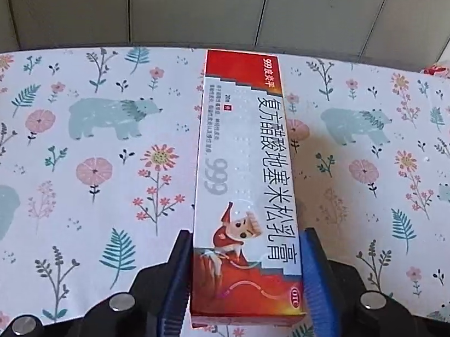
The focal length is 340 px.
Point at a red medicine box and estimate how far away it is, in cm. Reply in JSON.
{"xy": [246, 187], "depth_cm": 12.8}
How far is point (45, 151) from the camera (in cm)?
19.0
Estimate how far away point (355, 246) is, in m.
0.19
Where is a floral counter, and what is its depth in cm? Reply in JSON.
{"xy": [59, 166], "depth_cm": 18.6}
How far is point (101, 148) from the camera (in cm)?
20.0
